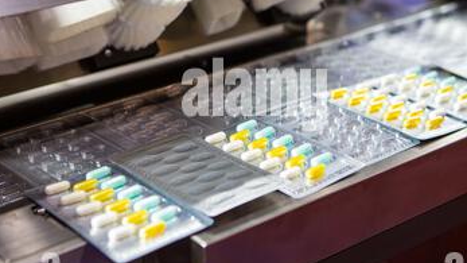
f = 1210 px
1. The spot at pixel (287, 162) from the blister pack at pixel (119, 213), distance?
Somewhere around 12.3 cm.
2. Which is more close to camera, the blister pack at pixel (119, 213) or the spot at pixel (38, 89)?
Should be the blister pack at pixel (119, 213).
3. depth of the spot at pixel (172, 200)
Approximately 74.8 cm.
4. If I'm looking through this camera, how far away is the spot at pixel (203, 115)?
87.4 cm from the camera.
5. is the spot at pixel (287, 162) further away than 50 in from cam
no
